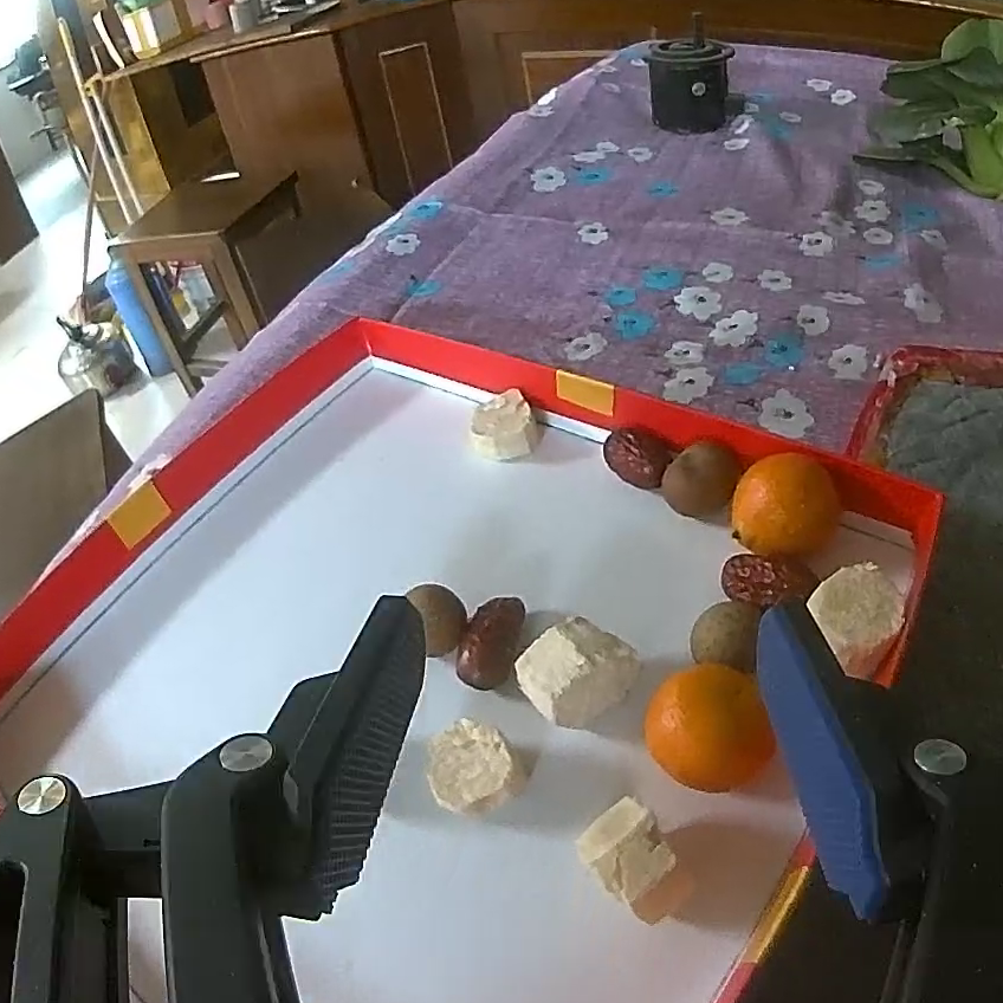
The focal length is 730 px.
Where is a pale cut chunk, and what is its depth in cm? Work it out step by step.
Position in the image: (577, 671)
Edge pixels: (538, 711), (614, 635)
Span in the image = √((614 − 538)² + (711 − 635)²) = 107 px
Physical span ≈ 2.8 cm
Depth = focal length × physical span / span in the image = 730 × 2.8 / 107 = 19.1 cm
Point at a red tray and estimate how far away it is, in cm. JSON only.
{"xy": [43, 616], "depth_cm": 21.6}
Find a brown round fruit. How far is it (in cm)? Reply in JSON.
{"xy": [722, 635], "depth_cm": 19.2}
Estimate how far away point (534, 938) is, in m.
0.150
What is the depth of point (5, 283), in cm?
237.5
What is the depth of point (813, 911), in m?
0.150
